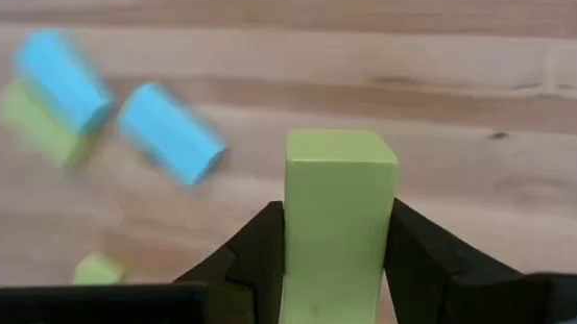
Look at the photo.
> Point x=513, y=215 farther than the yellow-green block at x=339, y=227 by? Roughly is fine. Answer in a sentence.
Point x=513, y=215 sits 9 cm further back.
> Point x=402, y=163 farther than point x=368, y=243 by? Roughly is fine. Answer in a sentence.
Point x=402, y=163 sits 9 cm further back.
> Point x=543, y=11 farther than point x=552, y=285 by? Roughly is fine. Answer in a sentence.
Point x=543, y=11 sits 11 cm further back.
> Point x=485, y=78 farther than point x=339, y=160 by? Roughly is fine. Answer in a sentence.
Point x=485, y=78 sits 8 cm further back.
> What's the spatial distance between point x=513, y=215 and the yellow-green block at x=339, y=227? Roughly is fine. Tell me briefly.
Around 14 cm.
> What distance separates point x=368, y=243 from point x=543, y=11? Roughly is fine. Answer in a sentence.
The distance is about 14 cm.
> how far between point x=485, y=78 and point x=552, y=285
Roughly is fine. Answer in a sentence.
I get 15 cm.
